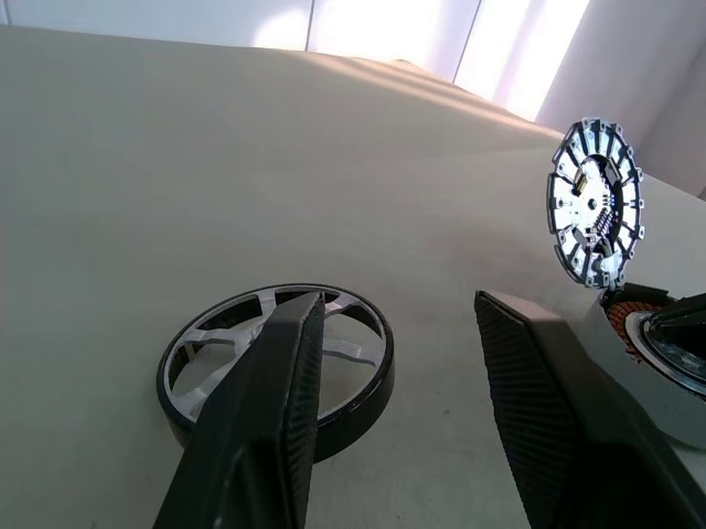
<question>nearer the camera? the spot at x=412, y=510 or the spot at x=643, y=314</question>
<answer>spot at x=412, y=510</answer>
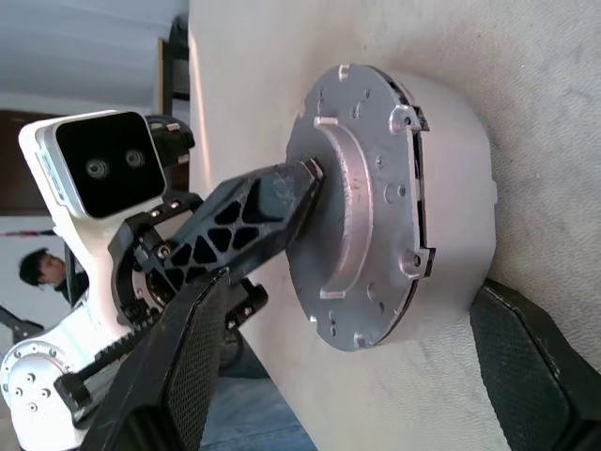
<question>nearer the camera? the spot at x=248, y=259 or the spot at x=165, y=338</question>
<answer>spot at x=165, y=338</answer>
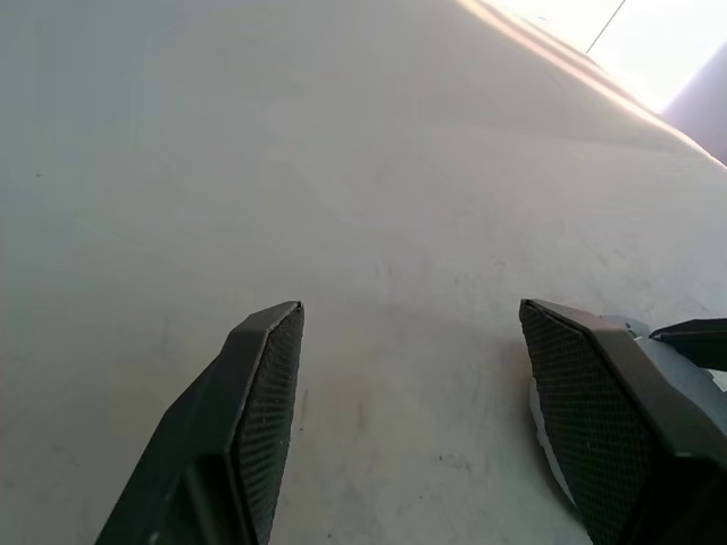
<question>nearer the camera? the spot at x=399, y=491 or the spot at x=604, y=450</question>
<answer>spot at x=604, y=450</answer>
